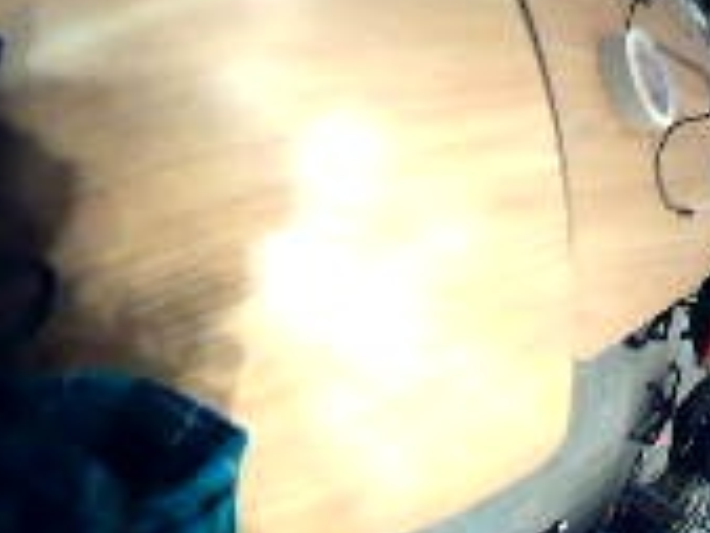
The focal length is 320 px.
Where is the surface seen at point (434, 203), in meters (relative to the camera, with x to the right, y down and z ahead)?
(0.037, -0.030, 0.149)

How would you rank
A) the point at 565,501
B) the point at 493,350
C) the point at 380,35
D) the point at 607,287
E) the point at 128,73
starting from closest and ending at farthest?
the point at 128,73
the point at 380,35
the point at 493,350
the point at 607,287
the point at 565,501

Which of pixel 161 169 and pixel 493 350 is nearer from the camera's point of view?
pixel 161 169

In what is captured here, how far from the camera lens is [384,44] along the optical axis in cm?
13.4

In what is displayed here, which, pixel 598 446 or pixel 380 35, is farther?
pixel 598 446

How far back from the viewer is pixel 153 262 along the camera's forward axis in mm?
113

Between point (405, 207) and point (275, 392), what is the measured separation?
0.330 ft

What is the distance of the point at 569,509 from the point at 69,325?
8.751 ft

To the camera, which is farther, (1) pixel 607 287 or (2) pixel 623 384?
(2) pixel 623 384

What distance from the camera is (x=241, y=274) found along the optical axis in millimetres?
124

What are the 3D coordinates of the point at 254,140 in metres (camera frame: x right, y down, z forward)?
(-0.039, -0.051, 0.121)

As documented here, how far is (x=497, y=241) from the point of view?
0.163m

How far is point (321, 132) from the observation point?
130 millimetres

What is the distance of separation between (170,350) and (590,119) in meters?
0.362

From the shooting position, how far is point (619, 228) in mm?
270

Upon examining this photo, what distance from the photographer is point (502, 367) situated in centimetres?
17.3

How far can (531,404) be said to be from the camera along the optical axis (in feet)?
0.613

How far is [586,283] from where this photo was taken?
257 mm

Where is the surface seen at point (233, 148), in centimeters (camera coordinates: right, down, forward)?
(-4.7, -4.7, 11.9)

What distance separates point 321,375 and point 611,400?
215.4cm

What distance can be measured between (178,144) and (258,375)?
10.0 centimetres

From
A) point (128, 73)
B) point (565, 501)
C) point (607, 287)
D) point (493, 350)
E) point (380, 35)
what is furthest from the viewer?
point (565, 501)

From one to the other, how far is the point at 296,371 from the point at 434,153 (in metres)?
0.118
